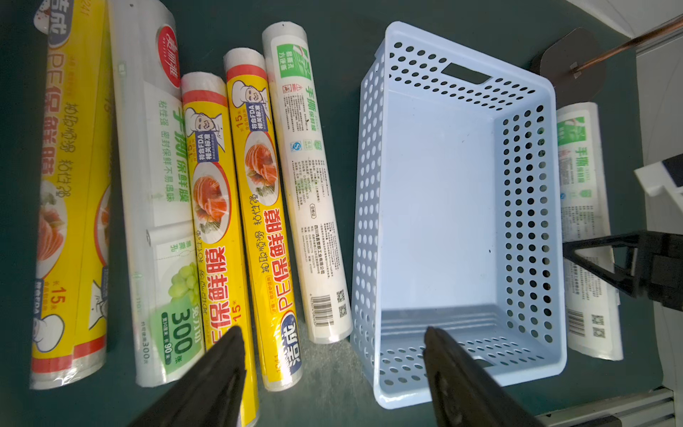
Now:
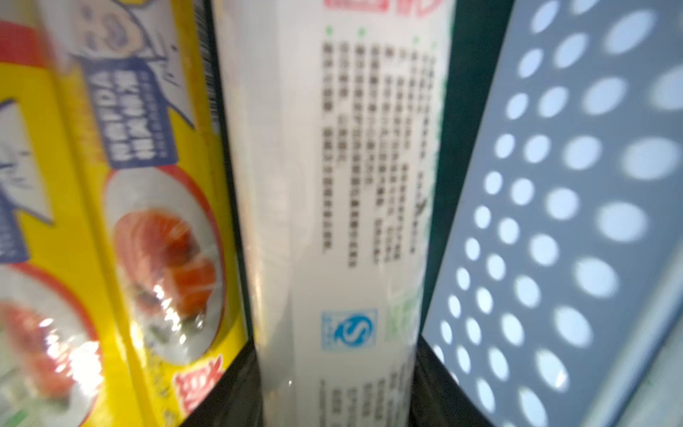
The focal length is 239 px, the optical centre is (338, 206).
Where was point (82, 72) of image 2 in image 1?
[246, 105]
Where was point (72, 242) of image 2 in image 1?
[228, 159]
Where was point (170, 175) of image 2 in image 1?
[266, 135]
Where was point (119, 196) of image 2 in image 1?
[251, 140]
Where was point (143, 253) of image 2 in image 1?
[256, 159]
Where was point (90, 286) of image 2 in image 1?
[231, 177]
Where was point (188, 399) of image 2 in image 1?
[268, 223]
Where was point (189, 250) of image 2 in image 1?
[270, 161]
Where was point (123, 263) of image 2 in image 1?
[249, 164]
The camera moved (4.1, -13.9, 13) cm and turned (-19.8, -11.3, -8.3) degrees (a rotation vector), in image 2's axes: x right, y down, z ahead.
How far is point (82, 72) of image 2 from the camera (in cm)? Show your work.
Same point in image 1: (246, 105)
Lens distortion: small, but non-square pixels can throw off triangulation
Depth: about 6.3 cm
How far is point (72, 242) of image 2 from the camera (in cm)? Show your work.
Same point in image 1: (228, 159)
Lens distortion: small
Corrected for the turn = (228, 159) rotated by (19.8, 11.3, 8.3) degrees = (284, 56)
Disparity in x = 284 - 72 = 212 px
Pixels from centre = 284 - 338 = -54 px
Depth = (focal length * move right - pixels from centre * move ahead) / disparity = (239 * 4.1 - (-54) * 13) / 212 = (979.9 - (-702)) / 212 = 1681.9 / 212 = 7.9 cm
